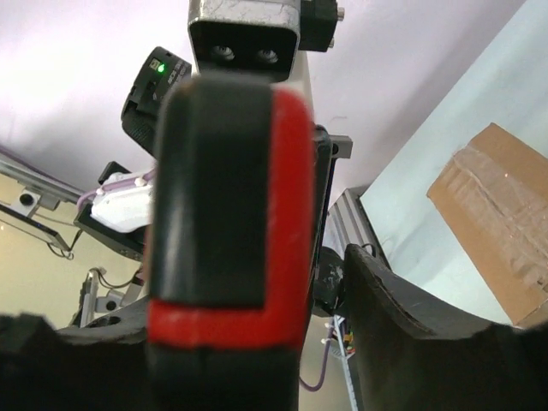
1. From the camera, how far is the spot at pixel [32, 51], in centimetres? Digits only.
65.6
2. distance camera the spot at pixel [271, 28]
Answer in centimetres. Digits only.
13.6
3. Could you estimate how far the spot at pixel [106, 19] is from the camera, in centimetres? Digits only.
63.2
